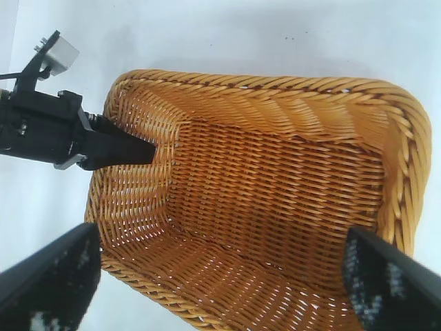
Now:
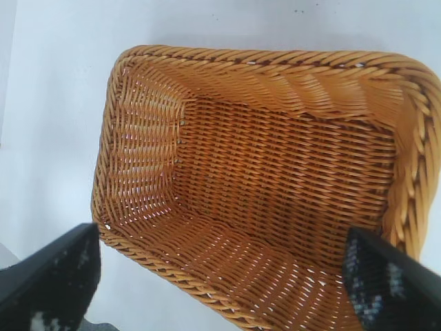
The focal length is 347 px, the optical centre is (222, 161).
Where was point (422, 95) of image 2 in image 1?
[405, 119]
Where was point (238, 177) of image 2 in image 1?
[231, 199]
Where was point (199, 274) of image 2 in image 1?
[191, 296]
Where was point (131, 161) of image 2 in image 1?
[125, 182]
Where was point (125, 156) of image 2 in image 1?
[119, 178]
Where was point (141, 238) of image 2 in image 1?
[133, 260]
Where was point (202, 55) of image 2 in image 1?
[196, 80]
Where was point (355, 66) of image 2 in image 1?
[341, 92]
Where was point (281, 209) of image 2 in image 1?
[274, 231]
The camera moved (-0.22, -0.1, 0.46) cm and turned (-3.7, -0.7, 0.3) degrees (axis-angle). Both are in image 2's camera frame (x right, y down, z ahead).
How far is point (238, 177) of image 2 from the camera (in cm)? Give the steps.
In image 1: (231, 199)
Lens distortion: small
Corrected for the turn = (231, 199) rotated by (3.7, 0.7, -0.3) degrees = (235, 176)
Parallax in x = 235 - 238 = -3 px, too small to triangulate
Depth ≈ 33.8 cm
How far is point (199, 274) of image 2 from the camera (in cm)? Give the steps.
In image 1: (191, 296)
Lens distortion: small
Corrected for the turn = (191, 296) rotated by (3.7, 0.7, -0.3) degrees = (197, 271)
Parallax in y = 271 - 274 = -3 px, too small to triangulate
Depth ≈ 28.1 cm
